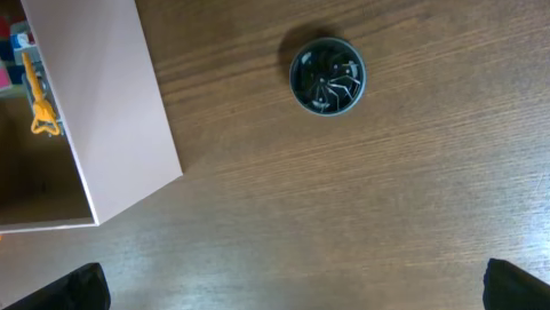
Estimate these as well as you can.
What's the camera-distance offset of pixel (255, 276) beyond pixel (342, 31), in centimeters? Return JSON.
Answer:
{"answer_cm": 8.5}
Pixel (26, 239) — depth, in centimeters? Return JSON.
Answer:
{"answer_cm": 43.5}
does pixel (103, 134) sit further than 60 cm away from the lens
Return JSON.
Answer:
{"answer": false}
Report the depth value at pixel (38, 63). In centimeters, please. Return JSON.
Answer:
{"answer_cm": 26.7}
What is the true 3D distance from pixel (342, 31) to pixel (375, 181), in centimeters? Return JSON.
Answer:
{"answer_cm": 11.6}
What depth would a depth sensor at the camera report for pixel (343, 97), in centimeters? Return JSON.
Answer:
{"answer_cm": 25.3}
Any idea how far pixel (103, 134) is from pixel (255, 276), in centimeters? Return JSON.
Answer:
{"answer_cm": 18.5}
